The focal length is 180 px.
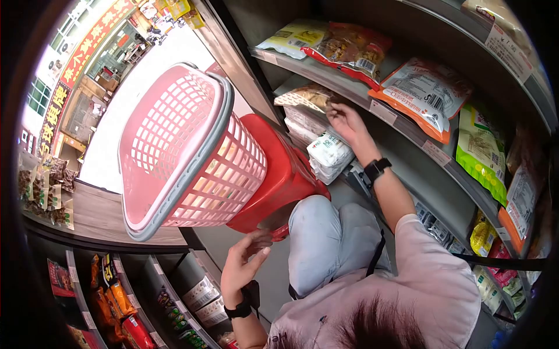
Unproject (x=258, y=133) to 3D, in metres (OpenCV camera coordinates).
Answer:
(-0.093, -0.109, 0.503)

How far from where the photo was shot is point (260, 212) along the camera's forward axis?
1.603 feet

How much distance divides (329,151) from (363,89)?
10.25 inches

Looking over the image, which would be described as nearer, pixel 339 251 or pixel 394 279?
pixel 394 279

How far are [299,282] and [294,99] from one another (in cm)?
50.5

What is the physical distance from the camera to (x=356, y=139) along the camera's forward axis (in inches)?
14.28

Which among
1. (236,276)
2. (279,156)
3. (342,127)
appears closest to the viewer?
(236,276)

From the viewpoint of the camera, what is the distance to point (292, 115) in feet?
2.251

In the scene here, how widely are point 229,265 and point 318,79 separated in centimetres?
39.9

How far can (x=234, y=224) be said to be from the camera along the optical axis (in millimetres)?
483

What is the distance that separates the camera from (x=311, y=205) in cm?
52.0

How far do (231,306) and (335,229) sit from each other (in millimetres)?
362

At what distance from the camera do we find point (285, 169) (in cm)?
43.7

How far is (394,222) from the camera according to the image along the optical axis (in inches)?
12.25

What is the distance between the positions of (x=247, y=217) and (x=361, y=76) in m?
0.444

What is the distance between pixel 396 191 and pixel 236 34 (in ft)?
1.810

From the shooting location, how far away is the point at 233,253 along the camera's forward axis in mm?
276

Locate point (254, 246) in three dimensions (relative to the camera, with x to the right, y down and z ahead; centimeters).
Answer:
(-7.1, 15.0, 33.0)

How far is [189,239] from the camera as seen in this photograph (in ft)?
2.884

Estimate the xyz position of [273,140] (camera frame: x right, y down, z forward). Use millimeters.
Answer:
(-45, -81, 473)

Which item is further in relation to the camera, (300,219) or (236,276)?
(300,219)

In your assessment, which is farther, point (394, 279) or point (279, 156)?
point (279, 156)

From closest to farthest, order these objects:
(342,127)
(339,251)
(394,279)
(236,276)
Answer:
1. (394,279)
2. (236,276)
3. (342,127)
4. (339,251)
